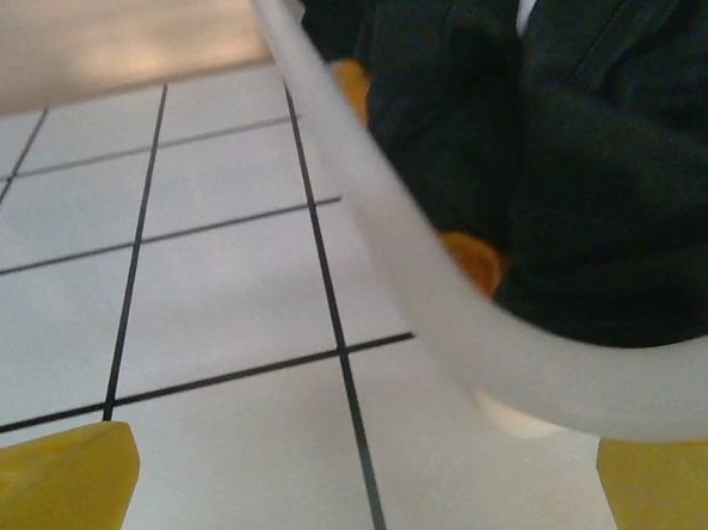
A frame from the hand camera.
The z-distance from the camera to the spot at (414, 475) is 6 inches.
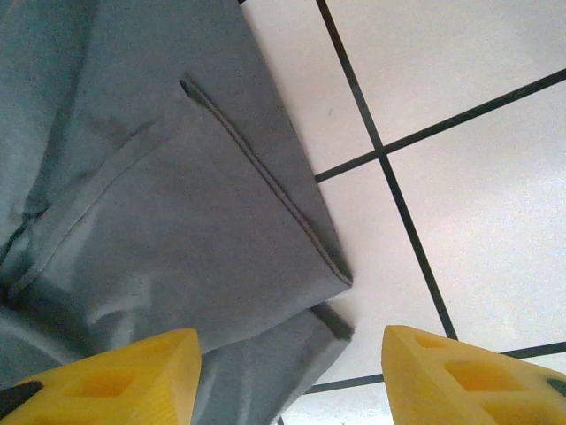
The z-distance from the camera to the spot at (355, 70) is 6 inches.
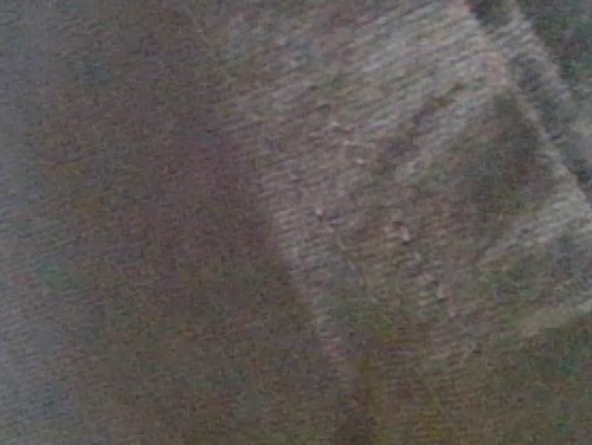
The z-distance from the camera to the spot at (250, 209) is 3 inches.
